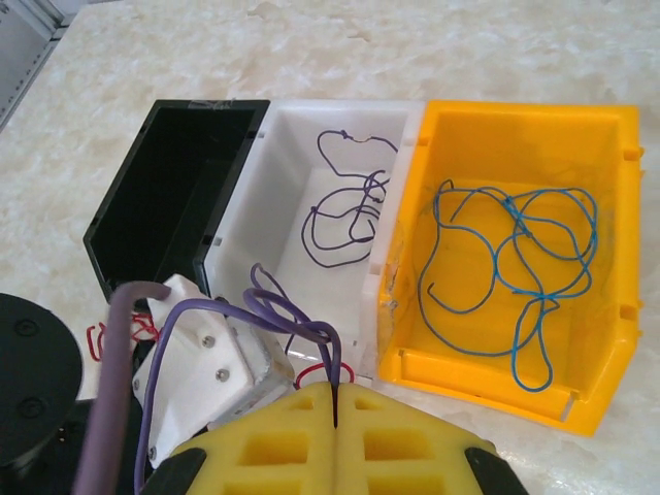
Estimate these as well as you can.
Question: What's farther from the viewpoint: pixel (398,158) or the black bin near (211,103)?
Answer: the black bin near (211,103)

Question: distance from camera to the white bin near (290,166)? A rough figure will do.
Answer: 335 millimetres

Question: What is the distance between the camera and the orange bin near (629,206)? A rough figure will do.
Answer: 206 millimetres

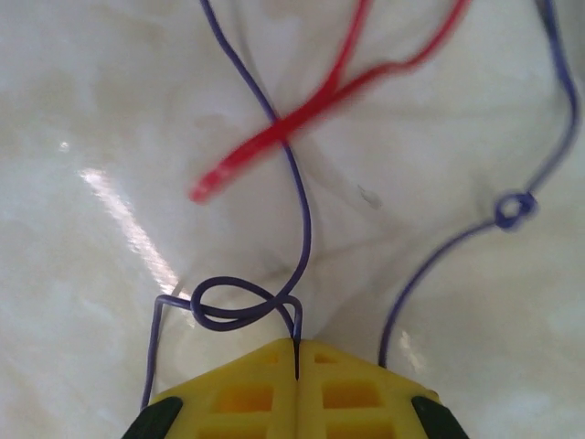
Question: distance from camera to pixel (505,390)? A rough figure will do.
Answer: 96 millimetres

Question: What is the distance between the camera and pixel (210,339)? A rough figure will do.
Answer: 94 millimetres

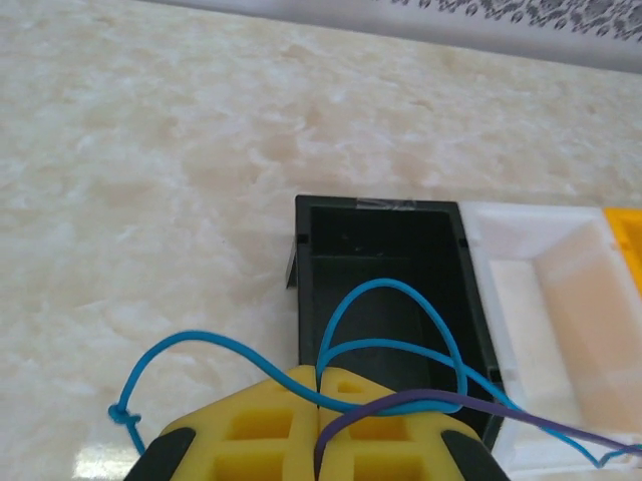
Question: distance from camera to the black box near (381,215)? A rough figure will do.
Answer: 289 millimetres

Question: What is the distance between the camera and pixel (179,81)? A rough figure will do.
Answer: 408 millimetres

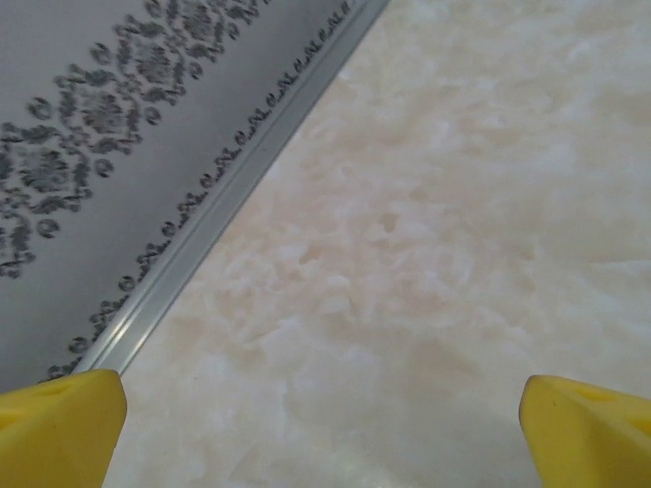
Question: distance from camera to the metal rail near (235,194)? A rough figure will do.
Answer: 318 millimetres

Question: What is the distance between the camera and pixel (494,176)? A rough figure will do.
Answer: 216 millimetres

